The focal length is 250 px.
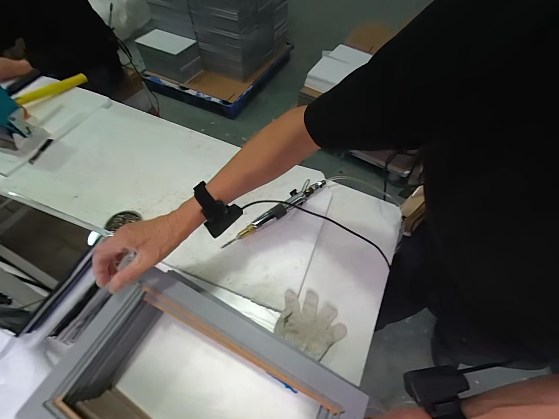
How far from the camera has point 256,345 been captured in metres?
0.382

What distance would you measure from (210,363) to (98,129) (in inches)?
33.70

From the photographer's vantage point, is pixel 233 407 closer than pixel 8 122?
Yes

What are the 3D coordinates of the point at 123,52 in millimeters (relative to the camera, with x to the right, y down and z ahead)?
(-893, -902, 1417)

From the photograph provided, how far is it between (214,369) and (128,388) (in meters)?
0.160

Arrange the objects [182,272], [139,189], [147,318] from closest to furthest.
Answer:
[147,318] → [182,272] → [139,189]

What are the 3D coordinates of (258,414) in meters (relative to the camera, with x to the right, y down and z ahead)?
(-0.037, 0.352, 0.424)

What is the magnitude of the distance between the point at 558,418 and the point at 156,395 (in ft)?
1.857

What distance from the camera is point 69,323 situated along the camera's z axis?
0.469 meters

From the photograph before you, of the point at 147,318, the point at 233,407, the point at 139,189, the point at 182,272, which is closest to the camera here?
the point at 233,407

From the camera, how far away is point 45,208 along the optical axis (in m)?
0.510

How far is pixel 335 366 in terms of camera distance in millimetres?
462

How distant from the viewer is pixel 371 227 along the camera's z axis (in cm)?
63.2

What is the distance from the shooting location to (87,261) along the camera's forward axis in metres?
0.458

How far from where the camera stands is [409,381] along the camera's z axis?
32.5cm

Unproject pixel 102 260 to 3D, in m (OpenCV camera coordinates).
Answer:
(-0.257, 0.074, 0.359)

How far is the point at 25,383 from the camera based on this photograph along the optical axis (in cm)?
44.2

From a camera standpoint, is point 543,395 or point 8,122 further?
point 8,122

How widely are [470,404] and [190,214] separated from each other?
443 mm

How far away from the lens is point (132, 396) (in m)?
0.449

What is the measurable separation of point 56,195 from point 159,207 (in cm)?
30.4

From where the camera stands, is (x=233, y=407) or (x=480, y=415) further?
(x=233, y=407)

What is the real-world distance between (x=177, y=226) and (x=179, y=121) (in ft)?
8.364
